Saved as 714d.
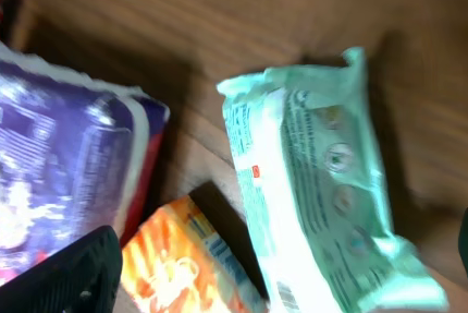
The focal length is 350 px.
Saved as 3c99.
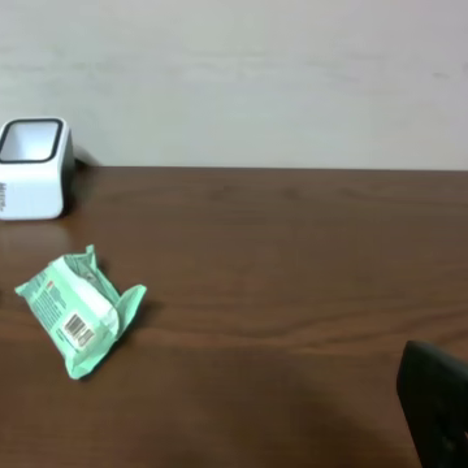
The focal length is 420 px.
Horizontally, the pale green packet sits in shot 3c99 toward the left.
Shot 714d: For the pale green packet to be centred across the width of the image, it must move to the left.
